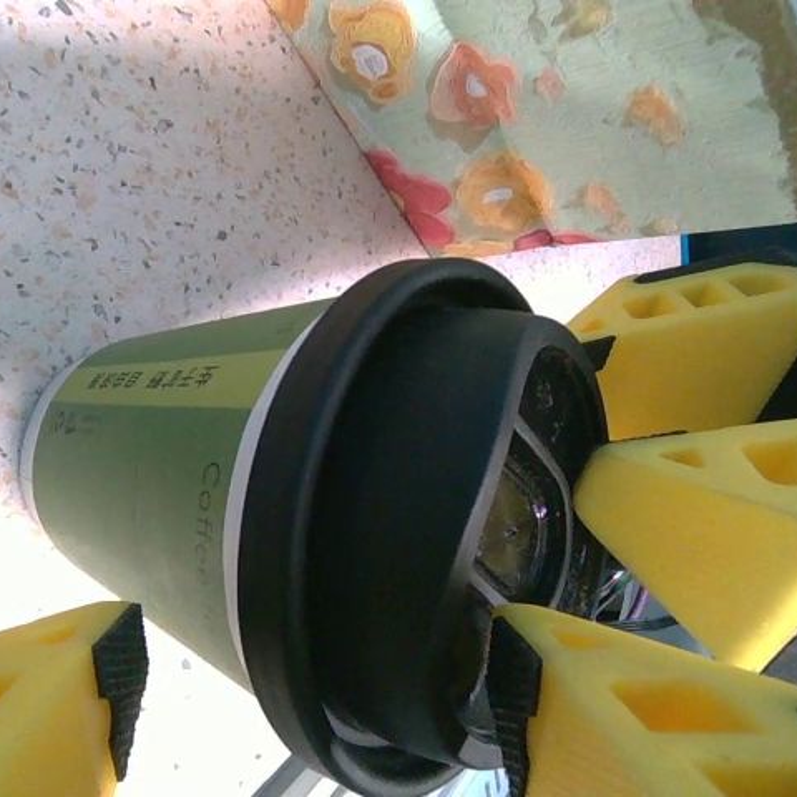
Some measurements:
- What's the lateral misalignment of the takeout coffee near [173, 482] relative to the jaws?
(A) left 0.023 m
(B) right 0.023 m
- A
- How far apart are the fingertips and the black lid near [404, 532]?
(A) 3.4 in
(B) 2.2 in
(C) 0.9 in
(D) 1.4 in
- C
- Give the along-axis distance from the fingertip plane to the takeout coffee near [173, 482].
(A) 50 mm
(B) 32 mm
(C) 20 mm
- C
